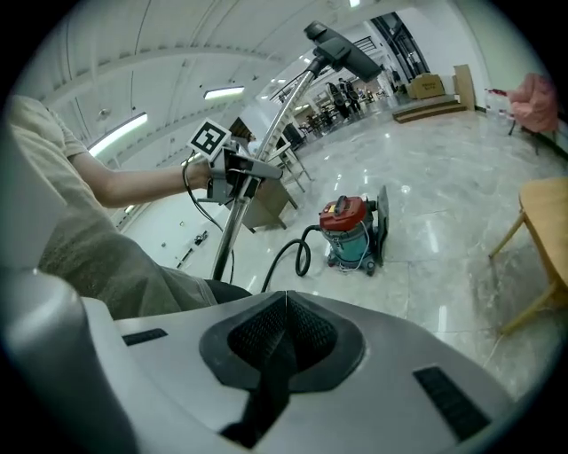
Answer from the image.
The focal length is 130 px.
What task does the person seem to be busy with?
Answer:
Handling a vacuum cleaner
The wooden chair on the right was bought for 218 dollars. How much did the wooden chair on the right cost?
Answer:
218 dollars
If you measured from the camera, would the wand seen at (266, 151) or the canister seen at (349, 226) be closer?
Answer:
The wand
Any idea how far the surface at (177, 209) is from the canister seen at (349, 226)? Round it. Say it as you would aloud.
Answer:
Six hundred thirty-seven centimetres
distance from camera to the hose seen at (298, 242)? Round it. Say it as you would aloud.
Answer:
One hundred twenty-one centimetres
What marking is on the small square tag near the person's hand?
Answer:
It has a black and white blocky pattern, like a fiducial marker.
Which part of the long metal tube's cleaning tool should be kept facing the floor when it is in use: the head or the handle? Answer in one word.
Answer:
Head
